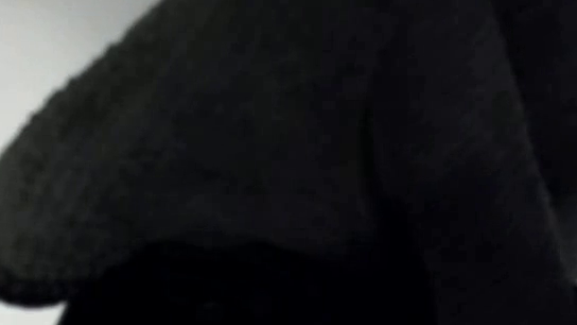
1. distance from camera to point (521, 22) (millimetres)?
123 millimetres
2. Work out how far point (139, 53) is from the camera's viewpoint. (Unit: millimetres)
111 millimetres
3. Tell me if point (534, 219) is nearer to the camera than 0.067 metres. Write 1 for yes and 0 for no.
0
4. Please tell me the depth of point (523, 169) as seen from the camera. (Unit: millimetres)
123 millimetres
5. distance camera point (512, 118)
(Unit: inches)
5 inches
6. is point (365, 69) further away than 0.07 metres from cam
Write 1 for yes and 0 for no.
1
